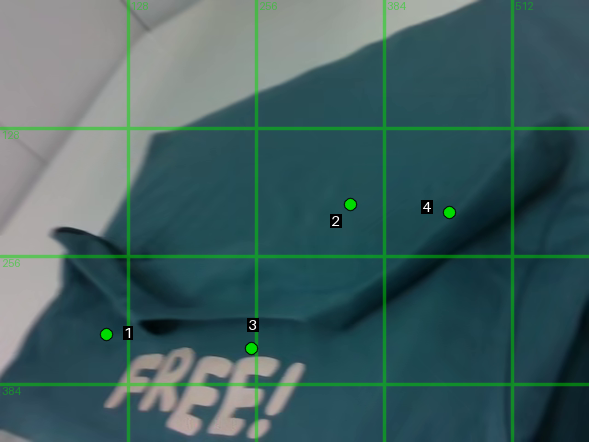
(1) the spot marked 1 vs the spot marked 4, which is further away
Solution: the spot marked 1
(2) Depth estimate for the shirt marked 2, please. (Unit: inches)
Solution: 16.1 inches
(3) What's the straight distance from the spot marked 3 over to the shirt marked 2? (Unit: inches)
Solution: 4.9 inches
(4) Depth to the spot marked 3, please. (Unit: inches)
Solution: 14.6 inches
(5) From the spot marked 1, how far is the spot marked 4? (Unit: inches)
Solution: 12.4 inches
